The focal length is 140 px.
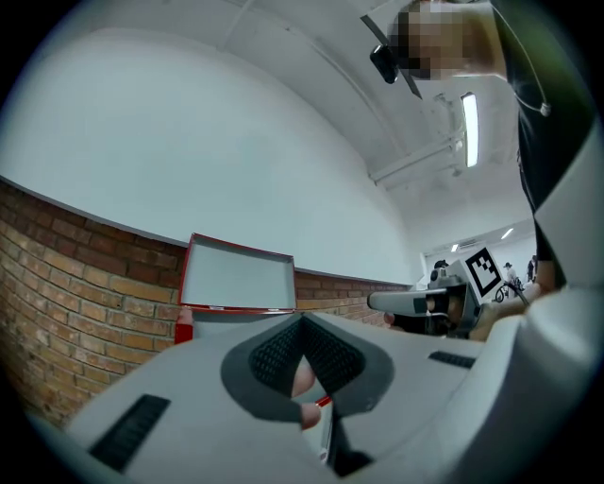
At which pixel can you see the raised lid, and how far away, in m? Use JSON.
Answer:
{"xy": [236, 277], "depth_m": 0.414}

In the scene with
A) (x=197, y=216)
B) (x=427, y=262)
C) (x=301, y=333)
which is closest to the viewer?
(x=301, y=333)

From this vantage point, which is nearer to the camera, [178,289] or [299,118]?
[178,289]

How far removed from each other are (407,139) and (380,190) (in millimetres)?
935

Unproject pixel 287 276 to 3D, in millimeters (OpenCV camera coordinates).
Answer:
(-59, 133, 540)

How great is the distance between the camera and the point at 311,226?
0.731m

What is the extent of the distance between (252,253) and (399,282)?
2.042 meters

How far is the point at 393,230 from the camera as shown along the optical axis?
1980mm

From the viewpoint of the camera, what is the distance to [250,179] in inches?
21.41

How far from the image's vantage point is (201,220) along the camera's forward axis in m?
0.392

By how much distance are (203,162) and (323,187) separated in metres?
0.694

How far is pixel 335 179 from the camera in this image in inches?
41.38

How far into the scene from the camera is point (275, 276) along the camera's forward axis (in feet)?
1.660

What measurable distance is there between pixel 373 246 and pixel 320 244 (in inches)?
30.17

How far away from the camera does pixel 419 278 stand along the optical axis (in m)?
2.488

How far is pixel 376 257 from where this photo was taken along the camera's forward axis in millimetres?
1247

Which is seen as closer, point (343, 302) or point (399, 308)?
point (399, 308)

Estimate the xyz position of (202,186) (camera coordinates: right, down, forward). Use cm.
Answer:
(-34.1, -18.9, 40.9)
